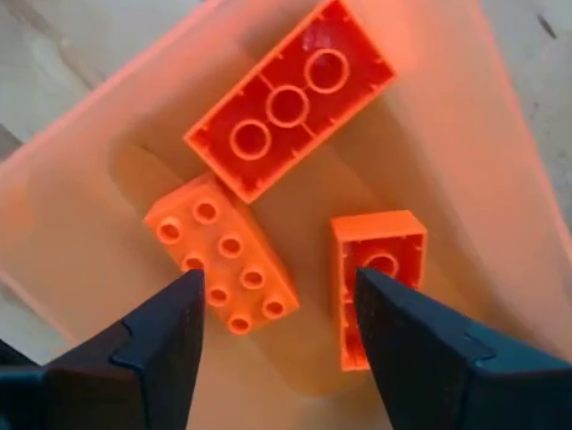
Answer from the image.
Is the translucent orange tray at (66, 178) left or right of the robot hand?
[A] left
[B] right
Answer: A
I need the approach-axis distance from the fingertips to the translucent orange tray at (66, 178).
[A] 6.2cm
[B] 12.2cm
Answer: A
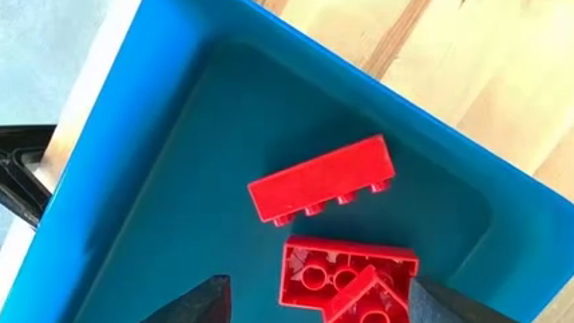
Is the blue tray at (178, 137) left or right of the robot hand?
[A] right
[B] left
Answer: B
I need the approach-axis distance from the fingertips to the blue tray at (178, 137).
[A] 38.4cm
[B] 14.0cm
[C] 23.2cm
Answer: B
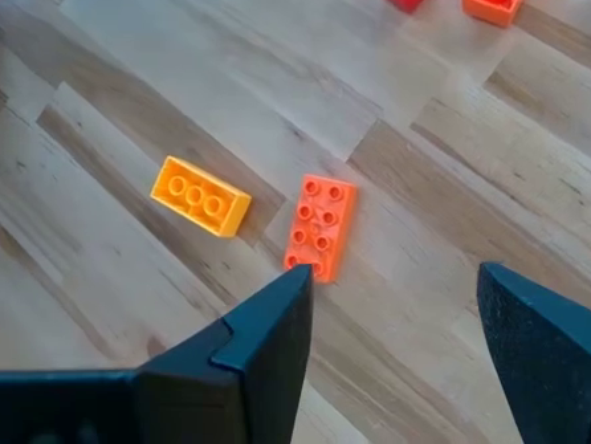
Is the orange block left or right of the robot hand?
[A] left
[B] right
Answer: A
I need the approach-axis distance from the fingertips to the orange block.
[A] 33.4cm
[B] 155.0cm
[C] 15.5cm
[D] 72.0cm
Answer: C
